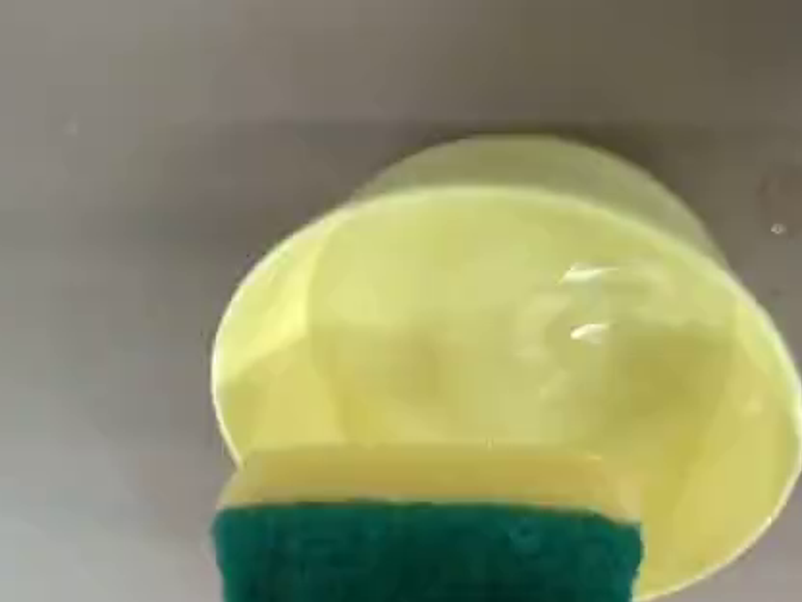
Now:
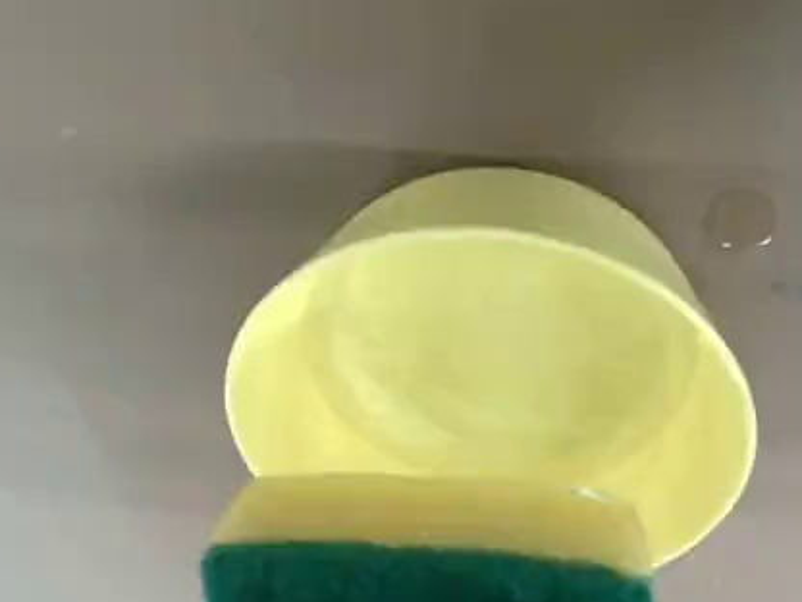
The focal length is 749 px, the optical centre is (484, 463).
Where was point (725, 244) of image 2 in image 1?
[776, 228]
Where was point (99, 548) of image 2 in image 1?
[119, 568]
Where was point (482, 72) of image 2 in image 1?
[502, 36]
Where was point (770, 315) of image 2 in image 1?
out of view
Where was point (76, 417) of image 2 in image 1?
[91, 428]
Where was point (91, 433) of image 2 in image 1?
[107, 445]
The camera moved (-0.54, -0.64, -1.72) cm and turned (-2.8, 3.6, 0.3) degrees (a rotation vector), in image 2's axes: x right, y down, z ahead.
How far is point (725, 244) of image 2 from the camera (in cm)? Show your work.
Match in image 1: (776, 228)
Lens distortion: small
Corrected for the turn = (776, 228) rotated by (2.8, -3.6, -0.3) degrees = (726, 191)
Disparity in y = 191 - 244 = -53 px
Pixels from centre = 191 - 463 = -272 px
Depth = (focal length × move down - pixels from centre × move ahead) / disparity = (749 × (-0.64) - (-272) × (-1.72)) / (-53) = (-479.36 - 467.84) / (-53) = -947.2 / (-53) = 17.9 cm
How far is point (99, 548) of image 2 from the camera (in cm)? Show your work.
Match in image 1: (119, 568)
Lens distortion: small
Corrected for the turn = (119, 568) rotated by (2.8, -3.6, -0.3) degrees = (62, 536)
Disparity in x = 62 - 99 = -37 px
Pixels from centre = 62 - 484 = -422 px
Depth = (focal length × move right - pixels from centre × move ahead) / disparity = (749 × (-0.54) - (-422) × (-1.72)) / (-37) = (-404.46 - 725.84) / (-37) = -1130.3 / (-37) = 30.5 cm
